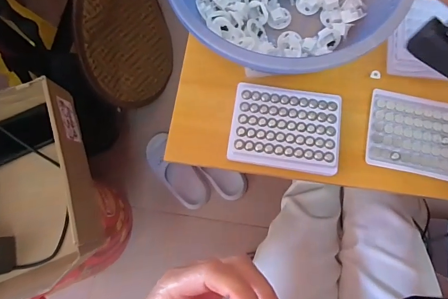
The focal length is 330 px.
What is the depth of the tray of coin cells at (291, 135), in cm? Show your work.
Edge pixels: (231, 122), (339, 136)
True size ≈ 13.3 cm
Size in pixels = sqrt((339 - 231)^2 + (136 - 122)^2) = 109 px
Distance from the camera = focal length * true size / size in pixels = 330 * 13.3 / 109 = 40.3 cm
